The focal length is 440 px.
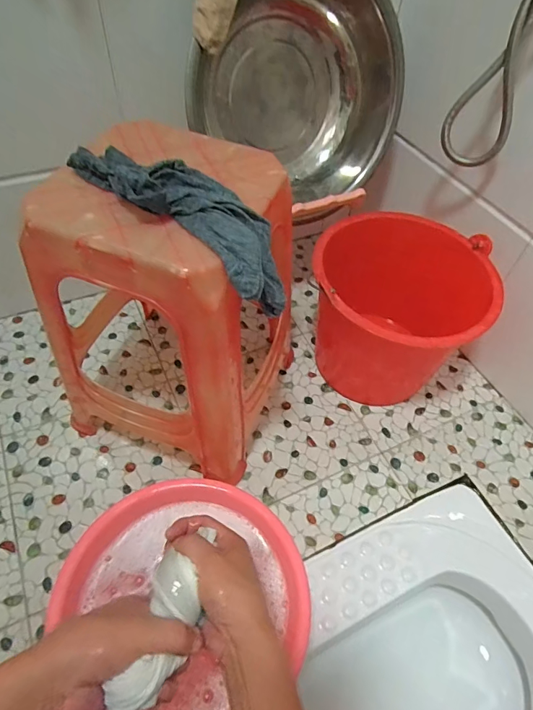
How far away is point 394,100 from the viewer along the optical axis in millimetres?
777

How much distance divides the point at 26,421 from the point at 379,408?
0.649 m

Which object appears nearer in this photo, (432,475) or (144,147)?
(144,147)

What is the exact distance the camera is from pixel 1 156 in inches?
32.98

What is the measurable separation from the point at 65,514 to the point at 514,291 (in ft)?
2.780

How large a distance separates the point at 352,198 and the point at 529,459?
57.8 centimetres

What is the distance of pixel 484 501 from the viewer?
0.742m

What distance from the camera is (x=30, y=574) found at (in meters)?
0.633

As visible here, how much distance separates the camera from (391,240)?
0.770m

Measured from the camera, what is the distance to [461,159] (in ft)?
2.368

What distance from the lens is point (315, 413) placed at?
83.2 centimetres

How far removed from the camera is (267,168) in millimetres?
534

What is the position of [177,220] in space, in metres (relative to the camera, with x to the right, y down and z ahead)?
(-0.092, -0.139, 0.454)

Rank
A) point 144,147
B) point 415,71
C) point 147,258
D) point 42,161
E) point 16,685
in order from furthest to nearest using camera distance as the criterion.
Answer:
point 42,161, point 415,71, point 144,147, point 147,258, point 16,685

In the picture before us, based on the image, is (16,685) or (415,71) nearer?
(16,685)

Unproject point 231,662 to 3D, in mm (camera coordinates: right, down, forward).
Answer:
(-28, 245, 350)

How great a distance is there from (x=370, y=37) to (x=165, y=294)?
59.0 centimetres

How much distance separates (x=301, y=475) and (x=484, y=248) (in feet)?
1.647

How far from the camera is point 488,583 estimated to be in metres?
0.676

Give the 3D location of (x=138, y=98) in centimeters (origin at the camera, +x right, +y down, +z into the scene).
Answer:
(-21.5, -43.1, 73.6)

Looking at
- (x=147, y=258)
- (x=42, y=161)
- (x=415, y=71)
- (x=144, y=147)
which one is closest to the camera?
(x=147, y=258)

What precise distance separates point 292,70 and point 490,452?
781mm

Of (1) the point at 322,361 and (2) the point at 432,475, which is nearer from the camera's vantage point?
(2) the point at 432,475
